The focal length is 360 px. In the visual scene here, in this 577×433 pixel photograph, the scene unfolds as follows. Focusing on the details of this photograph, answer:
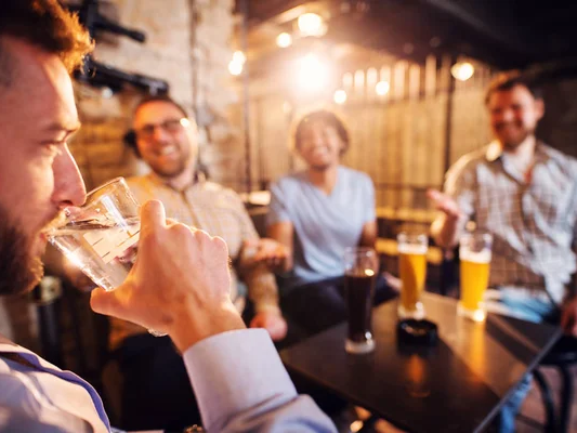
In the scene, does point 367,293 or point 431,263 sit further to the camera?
point 431,263

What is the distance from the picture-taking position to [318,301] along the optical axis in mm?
1951

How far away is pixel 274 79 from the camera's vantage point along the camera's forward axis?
7.68 m

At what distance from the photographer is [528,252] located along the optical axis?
7.03 ft

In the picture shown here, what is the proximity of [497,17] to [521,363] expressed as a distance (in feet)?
12.7

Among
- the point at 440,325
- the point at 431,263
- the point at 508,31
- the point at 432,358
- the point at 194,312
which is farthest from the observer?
the point at 431,263

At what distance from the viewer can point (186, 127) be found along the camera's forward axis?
71.8 inches

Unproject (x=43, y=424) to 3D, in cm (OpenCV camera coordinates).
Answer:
(-30, 26, 45)

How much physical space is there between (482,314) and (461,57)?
4310 millimetres

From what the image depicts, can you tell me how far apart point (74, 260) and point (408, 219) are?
5550mm

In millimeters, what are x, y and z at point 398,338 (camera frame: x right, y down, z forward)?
(375, 413, 1236)

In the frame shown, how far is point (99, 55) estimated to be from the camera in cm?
192

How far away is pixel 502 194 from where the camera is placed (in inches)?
87.2

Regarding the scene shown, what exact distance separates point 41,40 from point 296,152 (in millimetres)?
1974

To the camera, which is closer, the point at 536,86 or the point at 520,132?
the point at 520,132

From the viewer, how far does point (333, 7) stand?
11.7 ft

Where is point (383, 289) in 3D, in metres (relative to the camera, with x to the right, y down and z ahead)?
(0.56, 0.43, 2.13)

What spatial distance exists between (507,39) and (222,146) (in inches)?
130

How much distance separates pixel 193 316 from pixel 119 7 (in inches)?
82.4

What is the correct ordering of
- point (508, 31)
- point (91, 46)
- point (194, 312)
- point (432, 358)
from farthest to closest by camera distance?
point (508, 31) > point (432, 358) > point (91, 46) > point (194, 312)

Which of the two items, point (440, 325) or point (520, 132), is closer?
point (440, 325)

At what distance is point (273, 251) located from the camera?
1466mm

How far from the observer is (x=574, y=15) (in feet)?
13.8
